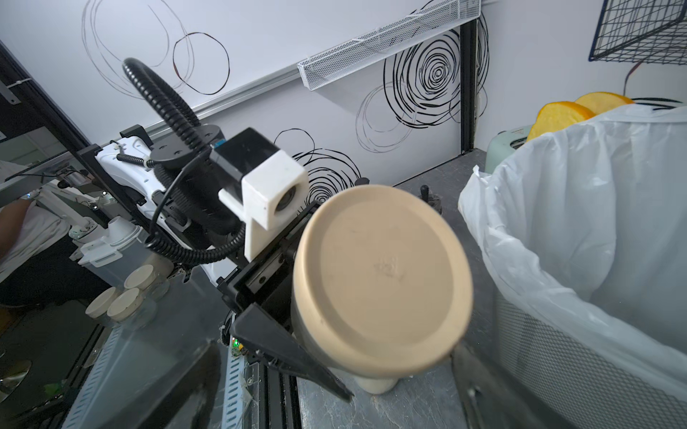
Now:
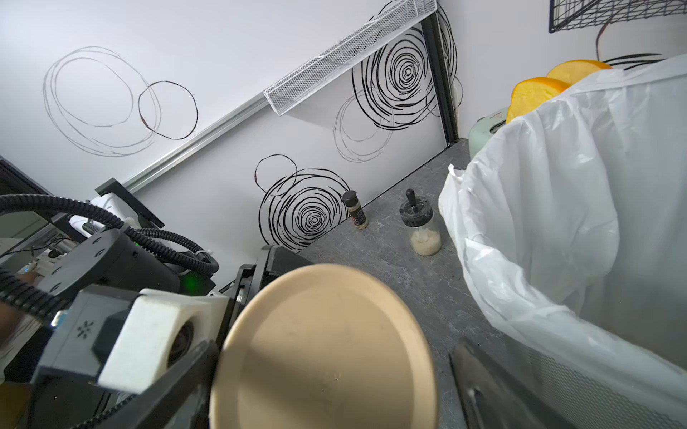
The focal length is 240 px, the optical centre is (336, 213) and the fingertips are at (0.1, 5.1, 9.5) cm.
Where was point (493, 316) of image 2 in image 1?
[508, 291]
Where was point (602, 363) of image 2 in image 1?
[596, 332]
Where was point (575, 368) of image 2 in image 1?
[571, 336]
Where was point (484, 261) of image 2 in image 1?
[505, 247]
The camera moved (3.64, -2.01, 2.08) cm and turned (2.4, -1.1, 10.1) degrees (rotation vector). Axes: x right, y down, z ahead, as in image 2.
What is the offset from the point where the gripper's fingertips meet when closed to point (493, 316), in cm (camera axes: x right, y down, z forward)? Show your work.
Same point in image 1: (508, 291)
Lens distortion: small
With the camera's turn undone = (508, 291) rotated by (-2.4, 1.1, -10.1) degrees = (529, 271)
Disparity in y = 271 - 316 = -45 px
Pixels from centre = 271 - 213 = 58 px
Depth = (focal length * move down - pixels from centre * move ahead) / disparity = (240 * (-2.01) - 58 * 2.08) / (-45) = (-482.4 - 120.64) / (-45) = -603.04 / (-45) = 13.4 cm
Right of the camera ~ 8.8 cm
Down from the camera ~ 5.3 cm
From the fingertips = (right, down, depth) - fingertips = (8.8, 5.3, 13.4) - (0.1, 5.1, 9.5) = (8.7, 0.2, 3.9) cm
Between the fingers? no
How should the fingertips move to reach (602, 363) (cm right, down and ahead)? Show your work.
Same point in image 1: (596, 332)
Lens distortion: small
With the camera's turn undone = (596, 332) rotated by (-2.4, 1.1, -10.1) degrees = (630, 297)
Disparity in y = 297 - 363 = -66 px
Pixels from centre = 297 - 213 = 84 px
Depth = (focal length * move down - pixels from centre * move ahead) / disparity = (240 * (-2.01) - 84 * 2.08) / (-66) = (-482.4 - 174.72) / (-66) = -657.12 / (-66) = 10.0 cm
Right of the camera ~ 11.2 cm
Down from the camera ~ 5.8 cm
From the fingertips = (right, down, depth) - fingertips = (11.2, 5.8, 10.0) - (0.1, 5.1, 9.5) = (11.1, 0.7, 0.5) cm
Between the fingers? no
